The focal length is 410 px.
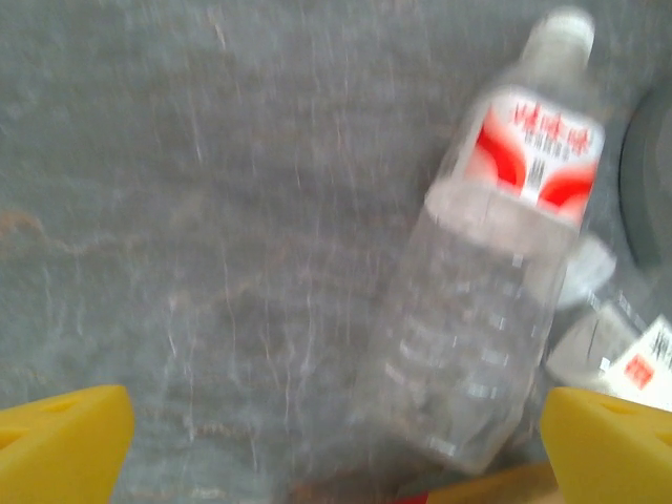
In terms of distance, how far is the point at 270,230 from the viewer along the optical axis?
207mm

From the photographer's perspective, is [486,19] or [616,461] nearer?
[616,461]

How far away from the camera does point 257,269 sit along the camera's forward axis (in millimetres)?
203

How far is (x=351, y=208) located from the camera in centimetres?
21.7

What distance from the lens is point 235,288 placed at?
199mm

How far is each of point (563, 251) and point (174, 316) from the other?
0.569ft

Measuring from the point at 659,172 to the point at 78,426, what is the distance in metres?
0.275

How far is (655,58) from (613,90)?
1.79 inches

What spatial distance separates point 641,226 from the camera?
0.747 feet

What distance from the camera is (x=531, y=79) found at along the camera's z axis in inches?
7.57

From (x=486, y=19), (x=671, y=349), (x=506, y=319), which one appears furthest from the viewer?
(x=486, y=19)

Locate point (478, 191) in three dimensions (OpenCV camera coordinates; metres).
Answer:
(0.063, -0.026, 0.176)

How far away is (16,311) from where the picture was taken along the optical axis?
0.180 m

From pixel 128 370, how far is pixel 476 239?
0.163 metres

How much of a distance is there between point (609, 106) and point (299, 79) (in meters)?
0.198

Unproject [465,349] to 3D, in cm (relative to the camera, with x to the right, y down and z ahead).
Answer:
(5.1, 3.6, 15.6)

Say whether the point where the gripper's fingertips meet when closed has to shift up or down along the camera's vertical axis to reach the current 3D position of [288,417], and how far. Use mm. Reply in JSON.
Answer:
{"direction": "down", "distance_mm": 42}

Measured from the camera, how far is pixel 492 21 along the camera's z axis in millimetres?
256

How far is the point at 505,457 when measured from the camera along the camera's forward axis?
20.9 centimetres

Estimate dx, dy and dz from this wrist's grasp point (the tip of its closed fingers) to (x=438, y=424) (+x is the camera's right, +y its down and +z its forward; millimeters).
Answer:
(38, 29, 58)

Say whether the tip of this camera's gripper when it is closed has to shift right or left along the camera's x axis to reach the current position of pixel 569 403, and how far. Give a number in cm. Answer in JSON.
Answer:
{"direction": "right", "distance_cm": 4.9}

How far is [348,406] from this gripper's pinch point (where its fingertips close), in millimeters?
113

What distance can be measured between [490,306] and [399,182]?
92 millimetres

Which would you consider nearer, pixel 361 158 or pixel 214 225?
pixel 214 225

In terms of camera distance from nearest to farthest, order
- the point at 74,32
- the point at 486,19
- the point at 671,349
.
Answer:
the point at 671,349 → the point at 74,32 → the point at 486,19

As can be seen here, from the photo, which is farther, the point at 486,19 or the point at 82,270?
the point at 486,19

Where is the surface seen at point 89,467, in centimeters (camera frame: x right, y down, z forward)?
(-4.5, 4.0, 7.7)
